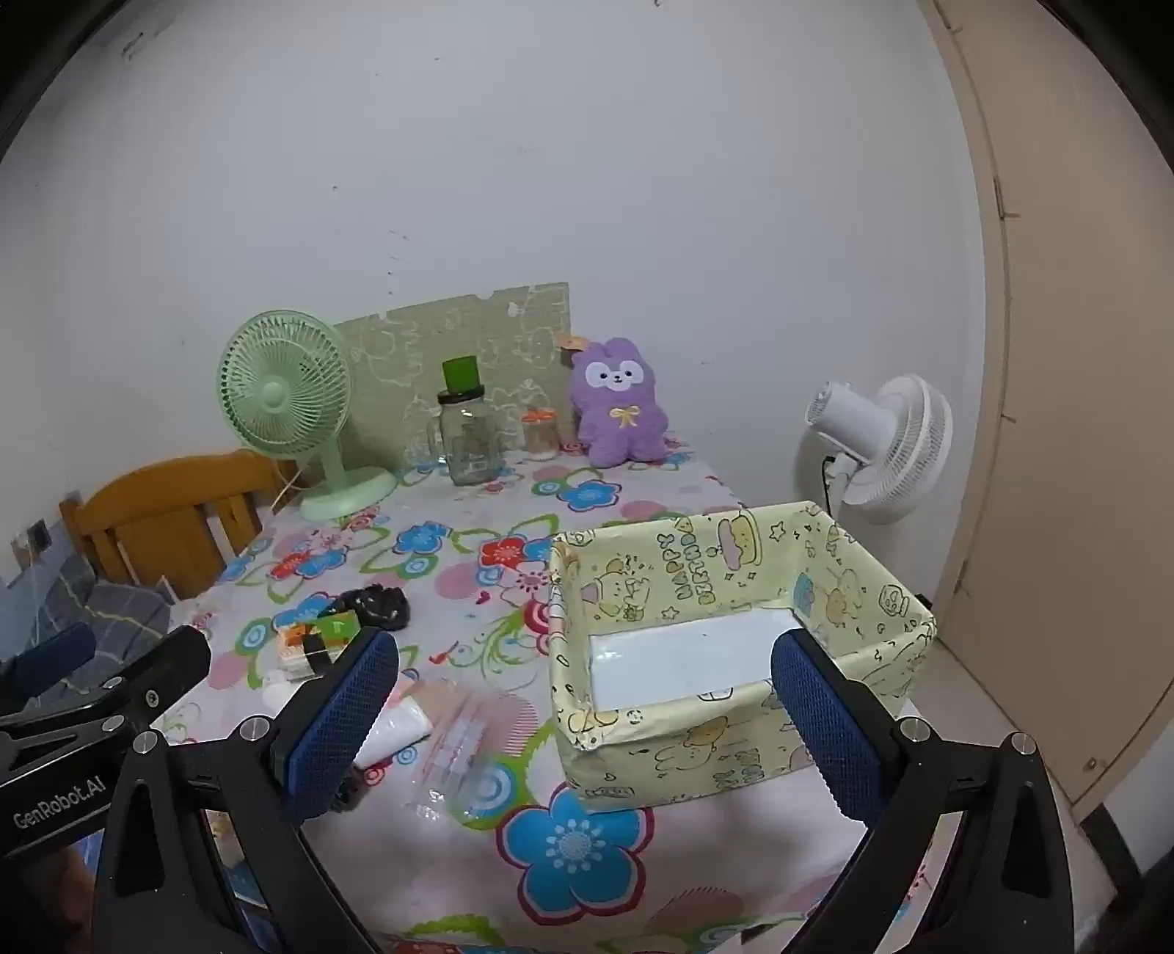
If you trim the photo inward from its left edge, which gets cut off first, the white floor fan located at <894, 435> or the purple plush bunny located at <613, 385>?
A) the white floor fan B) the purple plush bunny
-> B
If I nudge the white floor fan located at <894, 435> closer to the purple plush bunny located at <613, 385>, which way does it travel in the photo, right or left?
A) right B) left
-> B
